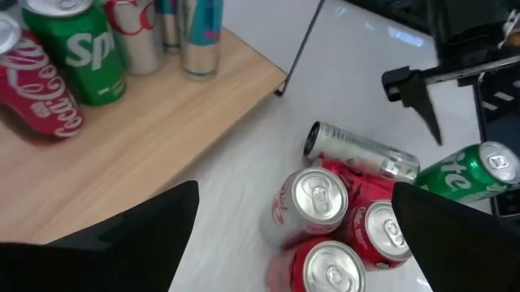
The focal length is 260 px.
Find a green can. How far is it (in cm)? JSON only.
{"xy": [467, 172], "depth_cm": 31.2}
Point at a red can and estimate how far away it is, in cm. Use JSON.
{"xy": [36, 81], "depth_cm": 21.6}
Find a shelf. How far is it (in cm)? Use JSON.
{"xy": [139, 138], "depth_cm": 31.0}
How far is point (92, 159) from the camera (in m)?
0.286
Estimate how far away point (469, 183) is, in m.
0.313
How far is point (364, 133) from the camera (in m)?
0.448
